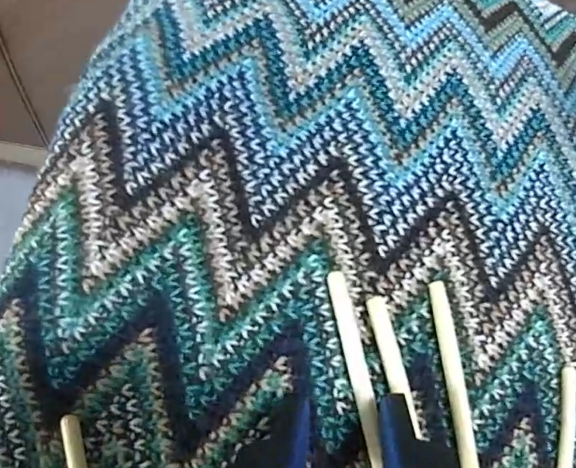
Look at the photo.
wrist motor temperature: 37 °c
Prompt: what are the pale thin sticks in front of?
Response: they're in front of the knitted fabric, near the bottom of the view.

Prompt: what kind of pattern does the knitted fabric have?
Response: it has zigzag stripes running across it.

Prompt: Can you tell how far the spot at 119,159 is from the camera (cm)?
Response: Roughly 13.7cm.

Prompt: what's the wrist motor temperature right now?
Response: 37 °c

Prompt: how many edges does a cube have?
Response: 12 edges

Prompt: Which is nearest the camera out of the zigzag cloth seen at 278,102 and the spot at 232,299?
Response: The spot at 232,299.

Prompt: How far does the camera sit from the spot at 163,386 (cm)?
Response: Roughly 11.8cm.

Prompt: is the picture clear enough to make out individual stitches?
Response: yes, the stitches show up fairly clearly across most of the picture.

